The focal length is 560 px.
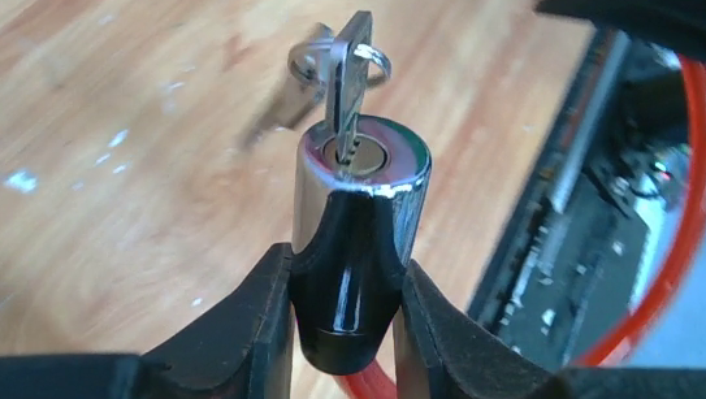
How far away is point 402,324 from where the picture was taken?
108 millimetres

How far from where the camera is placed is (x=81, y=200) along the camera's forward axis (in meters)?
0.227

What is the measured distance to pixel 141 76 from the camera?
0.822ft

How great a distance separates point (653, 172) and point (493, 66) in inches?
8.41

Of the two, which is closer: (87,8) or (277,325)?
(277,325)

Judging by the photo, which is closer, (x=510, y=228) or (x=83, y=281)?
(x=83, y=281)

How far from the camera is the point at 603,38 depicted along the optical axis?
51.6cm

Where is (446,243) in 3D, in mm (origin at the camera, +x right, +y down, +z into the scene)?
(58, 27, 346)

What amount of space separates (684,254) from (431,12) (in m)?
0.230

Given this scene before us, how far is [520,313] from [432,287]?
284mm

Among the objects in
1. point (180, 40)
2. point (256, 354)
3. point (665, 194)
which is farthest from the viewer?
point (665, 194)

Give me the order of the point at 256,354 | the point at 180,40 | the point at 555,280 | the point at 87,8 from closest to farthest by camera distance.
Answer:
the point at 256,354
the point at 87,8
the point at 180,40
the point at 555,280

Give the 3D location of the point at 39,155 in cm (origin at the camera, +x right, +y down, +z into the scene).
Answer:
(-12.4, -1.7, 22.1)

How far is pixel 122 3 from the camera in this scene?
25.1 cm

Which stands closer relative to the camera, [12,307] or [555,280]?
[12,307]

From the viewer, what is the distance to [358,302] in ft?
0.380

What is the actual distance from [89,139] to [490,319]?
257 mm

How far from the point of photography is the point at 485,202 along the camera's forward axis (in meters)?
0.375

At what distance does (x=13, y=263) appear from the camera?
210 mm

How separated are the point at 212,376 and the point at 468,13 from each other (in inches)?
14.83

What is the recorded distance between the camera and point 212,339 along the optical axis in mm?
86

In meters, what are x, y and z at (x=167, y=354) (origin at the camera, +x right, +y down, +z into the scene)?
(-0.026, 0.022, 0.080)

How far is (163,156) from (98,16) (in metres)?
0.067
